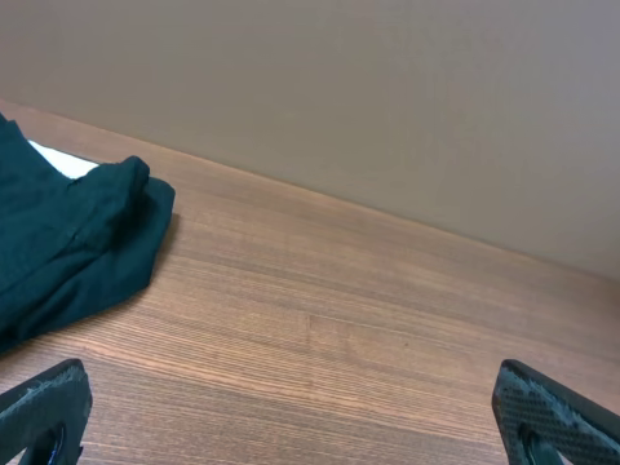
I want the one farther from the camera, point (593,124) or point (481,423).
point (593,124)
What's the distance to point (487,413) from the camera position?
0.358 m
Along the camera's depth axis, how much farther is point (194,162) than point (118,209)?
0.234 m
